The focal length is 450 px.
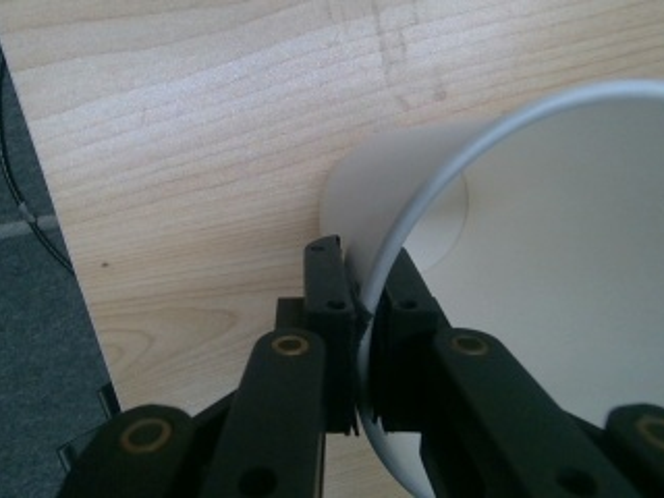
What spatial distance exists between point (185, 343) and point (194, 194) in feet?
0.217

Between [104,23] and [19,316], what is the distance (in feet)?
2.937

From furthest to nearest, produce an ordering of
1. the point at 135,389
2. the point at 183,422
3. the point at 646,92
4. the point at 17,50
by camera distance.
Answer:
the point at 135,389 → the point at 17,50 → the point at 646,92 → the point at 183,422

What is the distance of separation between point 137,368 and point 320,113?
0.449 ft

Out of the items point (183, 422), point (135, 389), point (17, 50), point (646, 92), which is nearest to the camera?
point (183, 422)

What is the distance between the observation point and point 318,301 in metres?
0.082

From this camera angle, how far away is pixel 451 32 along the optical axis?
192mm

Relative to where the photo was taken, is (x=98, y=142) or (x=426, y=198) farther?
(x=98, y=142)

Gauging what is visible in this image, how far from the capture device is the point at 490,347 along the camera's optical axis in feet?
0.240

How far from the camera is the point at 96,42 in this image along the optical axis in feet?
0.558

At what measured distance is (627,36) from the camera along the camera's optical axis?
0.203 meters

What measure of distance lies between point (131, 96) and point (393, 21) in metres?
0.111

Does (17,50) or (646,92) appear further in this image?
(17,50)

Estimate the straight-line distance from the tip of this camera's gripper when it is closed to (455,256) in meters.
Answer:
0.104

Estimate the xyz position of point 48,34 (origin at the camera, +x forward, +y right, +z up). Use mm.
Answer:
(167, -110, 84)

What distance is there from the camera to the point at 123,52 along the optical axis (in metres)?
0.172

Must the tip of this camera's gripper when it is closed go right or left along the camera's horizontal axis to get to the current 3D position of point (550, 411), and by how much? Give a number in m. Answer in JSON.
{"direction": "right", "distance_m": 0.026}

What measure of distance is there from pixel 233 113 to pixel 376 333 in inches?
5.12

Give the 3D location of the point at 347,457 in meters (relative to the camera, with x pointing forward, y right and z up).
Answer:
(0.218, 0.007, -0.101)

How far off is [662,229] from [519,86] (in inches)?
3.91

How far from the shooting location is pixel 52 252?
0.817 meters

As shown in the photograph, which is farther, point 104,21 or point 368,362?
point 104,21

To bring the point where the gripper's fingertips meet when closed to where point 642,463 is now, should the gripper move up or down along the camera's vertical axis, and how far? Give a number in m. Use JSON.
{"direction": "down", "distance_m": 0.018}

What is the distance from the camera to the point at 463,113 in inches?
7.81

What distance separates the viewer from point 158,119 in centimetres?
17.9

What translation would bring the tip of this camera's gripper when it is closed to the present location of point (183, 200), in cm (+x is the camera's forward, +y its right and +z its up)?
(7.2, -6.5, 2.8)

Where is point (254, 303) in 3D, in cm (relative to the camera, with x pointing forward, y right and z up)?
(19.8, -3.5, -2.4)
